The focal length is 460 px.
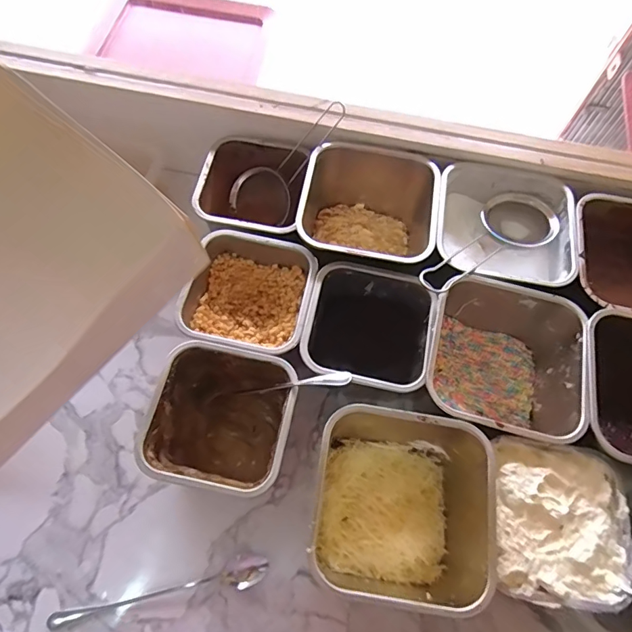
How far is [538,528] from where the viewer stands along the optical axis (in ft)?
1.19

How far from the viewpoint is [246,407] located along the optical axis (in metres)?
0.46

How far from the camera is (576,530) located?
0.36 m

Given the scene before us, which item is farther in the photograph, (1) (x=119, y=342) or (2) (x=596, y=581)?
(2) (x=596, y=581)

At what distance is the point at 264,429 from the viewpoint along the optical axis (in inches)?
17.72

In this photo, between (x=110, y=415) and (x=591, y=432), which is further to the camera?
(x=110, y=415)

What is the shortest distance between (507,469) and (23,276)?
0.47 meters

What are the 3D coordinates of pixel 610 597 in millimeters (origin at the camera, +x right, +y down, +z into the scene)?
(222, 212, 347)

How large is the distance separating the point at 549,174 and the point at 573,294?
141mm

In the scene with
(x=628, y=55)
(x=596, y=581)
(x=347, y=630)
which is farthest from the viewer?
(x=628, y=55)

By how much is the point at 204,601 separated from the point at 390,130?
493 mm

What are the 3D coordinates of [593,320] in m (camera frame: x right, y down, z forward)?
(0.251, 0.004, 0.415)

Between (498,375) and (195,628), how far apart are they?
37.3cm

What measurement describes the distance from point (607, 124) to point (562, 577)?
133.8 centimetres

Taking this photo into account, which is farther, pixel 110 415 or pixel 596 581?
pixel 110 415

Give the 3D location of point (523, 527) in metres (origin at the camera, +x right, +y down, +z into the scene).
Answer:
(0.163, 0.166, 0.361)

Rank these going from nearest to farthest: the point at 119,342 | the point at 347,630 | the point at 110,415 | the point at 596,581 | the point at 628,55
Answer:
the point at 119,342, the point at 596,581, the point at 347,630, the point at 110,415, the point at 628,55

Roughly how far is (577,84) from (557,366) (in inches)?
57.03

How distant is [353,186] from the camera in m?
0.54

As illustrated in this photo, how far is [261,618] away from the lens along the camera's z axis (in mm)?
403

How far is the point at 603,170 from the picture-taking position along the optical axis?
0.48m

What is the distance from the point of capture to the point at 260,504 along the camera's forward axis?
44.1cm

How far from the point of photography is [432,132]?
1.610 ft
